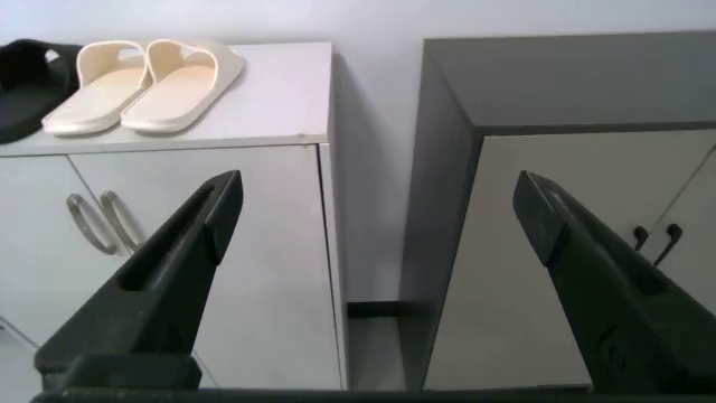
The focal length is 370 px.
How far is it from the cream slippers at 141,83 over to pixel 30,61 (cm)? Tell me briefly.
Close to 17.9 cm.
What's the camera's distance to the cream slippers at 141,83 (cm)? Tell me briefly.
Roughly 45.8 cm from the viewpoint.
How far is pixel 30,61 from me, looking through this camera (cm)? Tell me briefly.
About 49.3 cm from the camera.
